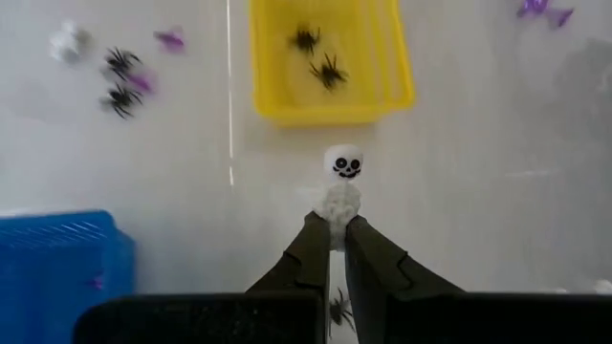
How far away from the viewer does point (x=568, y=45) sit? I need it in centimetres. 31.3 cm
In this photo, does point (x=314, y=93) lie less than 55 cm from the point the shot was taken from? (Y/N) Y
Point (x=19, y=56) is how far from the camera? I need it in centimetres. 25.8 cm
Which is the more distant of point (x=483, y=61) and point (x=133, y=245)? point (x=483, y=61)
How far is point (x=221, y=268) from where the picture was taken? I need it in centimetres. 23.5 cm
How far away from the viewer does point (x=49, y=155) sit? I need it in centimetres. 24.2 cm
